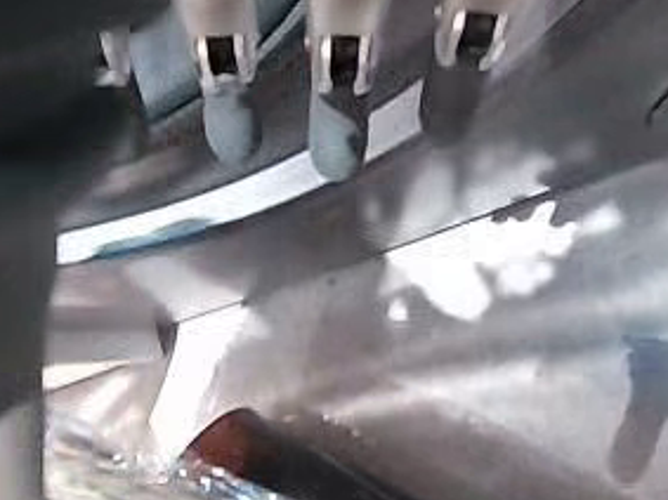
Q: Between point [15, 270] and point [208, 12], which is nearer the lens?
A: point [15, 270]
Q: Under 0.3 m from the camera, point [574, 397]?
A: no
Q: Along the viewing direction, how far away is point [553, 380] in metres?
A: 0.720
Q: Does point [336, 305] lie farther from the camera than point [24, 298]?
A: yes
